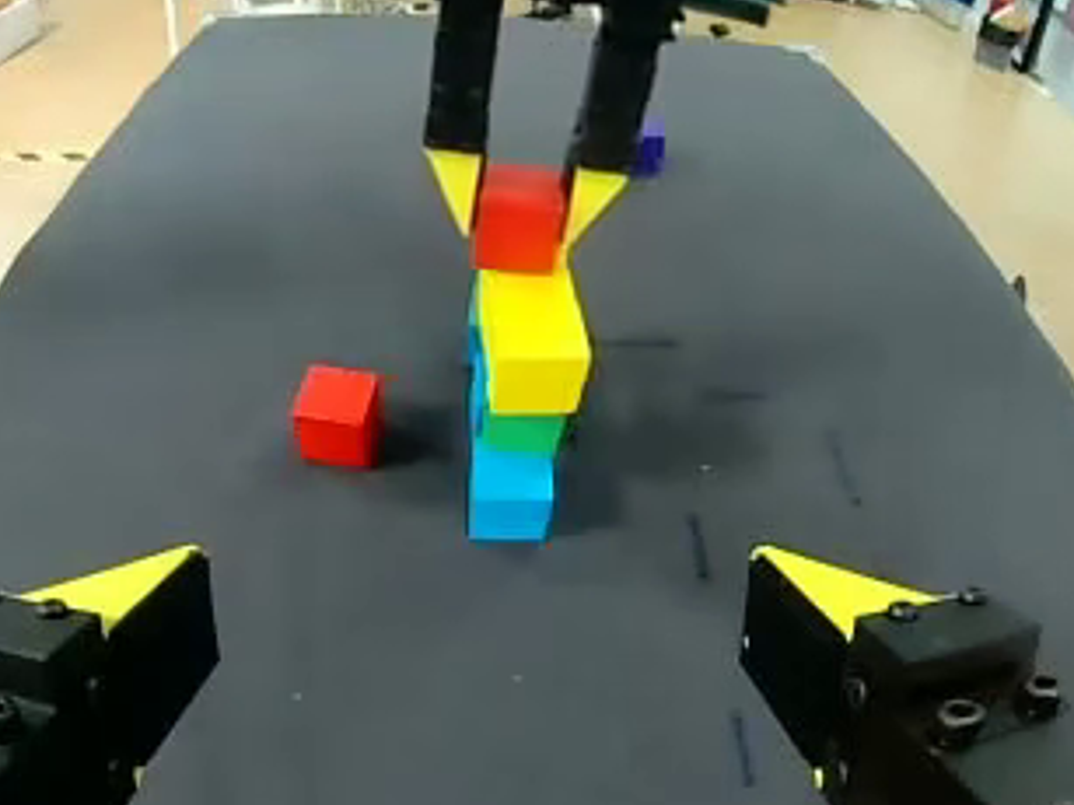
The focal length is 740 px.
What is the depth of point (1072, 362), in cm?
159.6
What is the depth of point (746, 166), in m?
0.543
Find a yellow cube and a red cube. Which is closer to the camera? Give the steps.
Yellow cube: at (526, 309), depth ≈ 25.9 cm
Red cube: at (337, 404), depth ≈ 29.6 cm
Depths: 25.9 < 29.6
Answer: yellow cube
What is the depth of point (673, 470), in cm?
32.0
